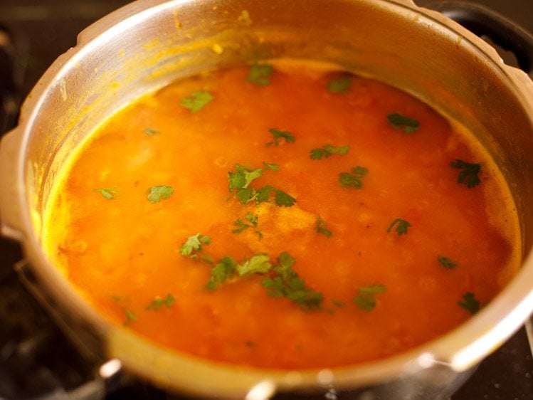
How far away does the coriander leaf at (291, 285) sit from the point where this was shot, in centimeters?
I'd say 38.1 cm.
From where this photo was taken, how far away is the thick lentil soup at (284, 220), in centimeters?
The depth is 40.7 cm.
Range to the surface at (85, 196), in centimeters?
Depth: 42.1 cm.
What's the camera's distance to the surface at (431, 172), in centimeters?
Roughly 43.0 cm from the viewpoint.
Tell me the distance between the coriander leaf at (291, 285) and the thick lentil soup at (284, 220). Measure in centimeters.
About 3.7 cm, straight-line.
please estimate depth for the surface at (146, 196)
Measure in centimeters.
It's about 41.7 cm away.
